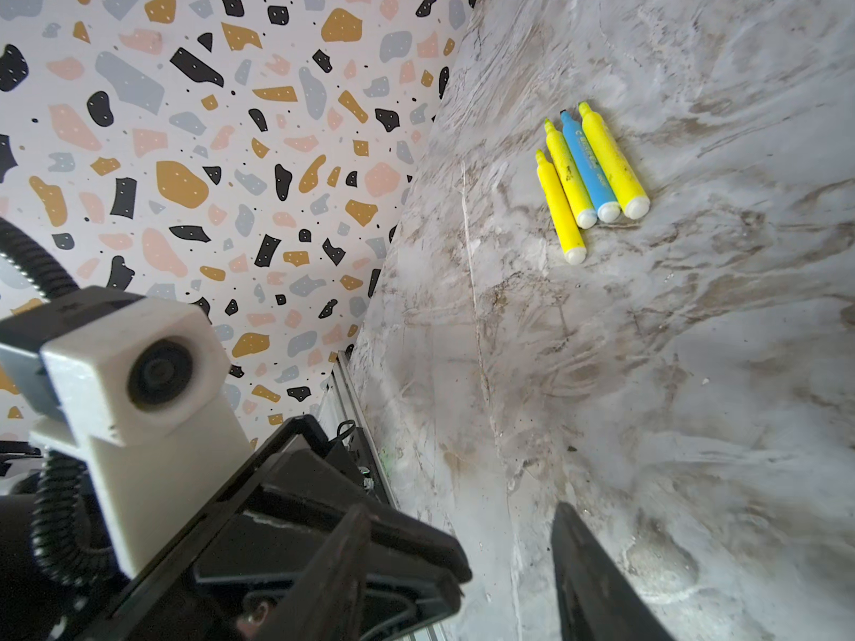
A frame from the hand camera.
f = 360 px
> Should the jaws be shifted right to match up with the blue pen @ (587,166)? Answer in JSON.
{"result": true}
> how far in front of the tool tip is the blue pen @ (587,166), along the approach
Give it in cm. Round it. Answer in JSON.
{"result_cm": 22}
